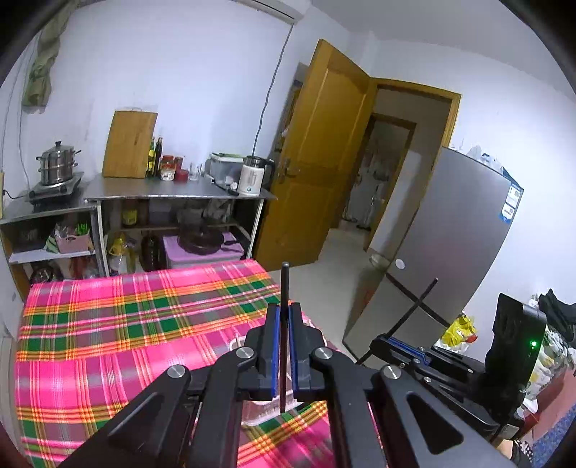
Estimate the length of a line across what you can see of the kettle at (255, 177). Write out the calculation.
Actual span ~ 24.7 cm
Edges: (252, 196), (260, 157)
Span in pixels = sqrt((260 - 252)**2 + (196 - 157)**2) = 40 px
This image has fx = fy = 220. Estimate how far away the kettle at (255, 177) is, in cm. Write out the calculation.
Distance = focal length * actual span / span in pixels = 220 * 24.7 / 40 = 135.8 cm
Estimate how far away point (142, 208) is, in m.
1.24
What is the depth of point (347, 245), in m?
3.08
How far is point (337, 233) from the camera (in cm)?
338.7
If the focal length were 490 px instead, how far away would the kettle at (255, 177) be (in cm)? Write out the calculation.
Distance = focal length * actual span / span in pixels = 490 * 24.7 / 40 = 302.6 cm
